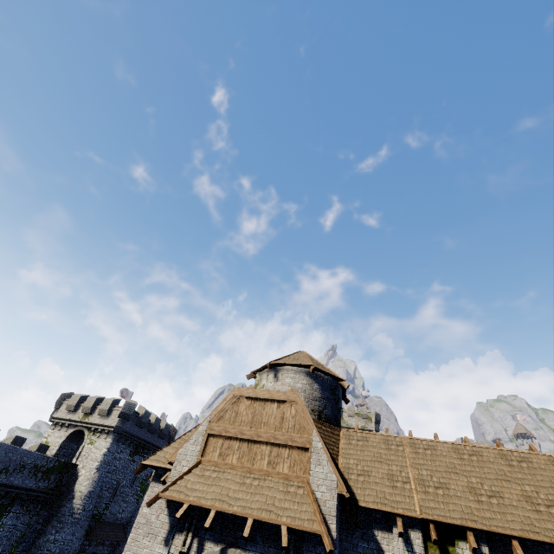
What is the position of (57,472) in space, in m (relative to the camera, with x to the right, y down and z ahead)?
(-21.86, 19.44, 27.59)

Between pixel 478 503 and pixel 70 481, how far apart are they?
36.5 meters

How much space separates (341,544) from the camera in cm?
1057

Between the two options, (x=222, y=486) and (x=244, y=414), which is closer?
(x=222, y=486)

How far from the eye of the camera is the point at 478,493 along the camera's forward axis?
10812mm

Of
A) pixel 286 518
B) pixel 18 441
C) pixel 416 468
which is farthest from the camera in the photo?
pixel 18 441

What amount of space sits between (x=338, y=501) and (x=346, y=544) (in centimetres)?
300

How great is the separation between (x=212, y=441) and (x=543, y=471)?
13.7m

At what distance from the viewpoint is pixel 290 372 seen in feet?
52.6

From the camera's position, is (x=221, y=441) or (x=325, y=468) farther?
(x=221, y=441)

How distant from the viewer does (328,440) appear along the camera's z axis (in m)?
13.5

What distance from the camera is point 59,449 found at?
31.4m

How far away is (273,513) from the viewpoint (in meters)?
8.79

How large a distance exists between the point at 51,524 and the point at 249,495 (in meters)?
30.3

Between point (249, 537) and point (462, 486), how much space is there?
28.2 feet

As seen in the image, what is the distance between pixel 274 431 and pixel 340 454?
168 inches

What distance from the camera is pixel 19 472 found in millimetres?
24547

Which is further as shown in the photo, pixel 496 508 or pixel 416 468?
pixel 416 468

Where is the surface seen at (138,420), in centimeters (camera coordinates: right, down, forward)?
(-1680, 1733, 3350)

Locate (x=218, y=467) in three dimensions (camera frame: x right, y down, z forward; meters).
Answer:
(-2.23, 7.28, 10.57)

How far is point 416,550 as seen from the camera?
988cm

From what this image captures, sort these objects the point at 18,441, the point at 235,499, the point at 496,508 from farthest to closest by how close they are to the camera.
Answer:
the point at 18,441, the point at 496,508, the point at 235,499

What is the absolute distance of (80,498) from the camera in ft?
88.9
